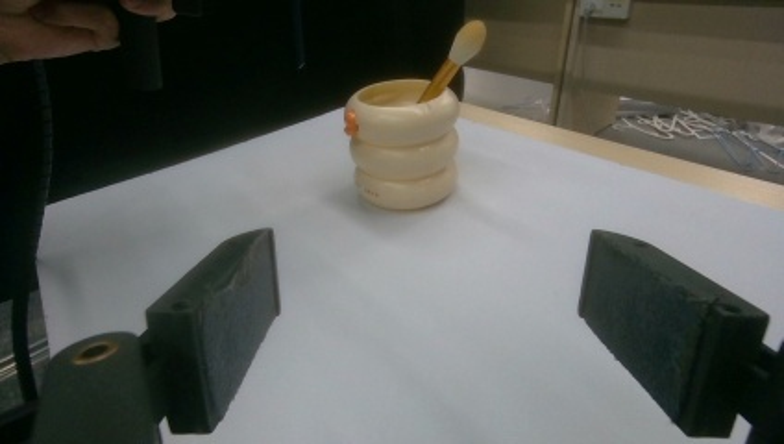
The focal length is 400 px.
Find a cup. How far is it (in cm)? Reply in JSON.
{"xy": [404, 147], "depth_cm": 33.8}
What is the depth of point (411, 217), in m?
0.369
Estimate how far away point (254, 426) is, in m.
0.218
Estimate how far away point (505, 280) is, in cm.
29.5
